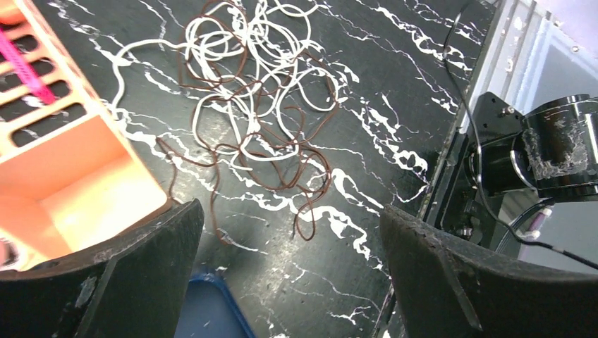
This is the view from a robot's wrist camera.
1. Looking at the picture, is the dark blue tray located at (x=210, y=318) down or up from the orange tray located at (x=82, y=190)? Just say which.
Down
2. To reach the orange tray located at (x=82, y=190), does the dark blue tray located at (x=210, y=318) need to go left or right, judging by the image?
Left
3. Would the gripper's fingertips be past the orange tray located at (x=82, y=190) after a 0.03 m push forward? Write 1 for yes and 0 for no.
0
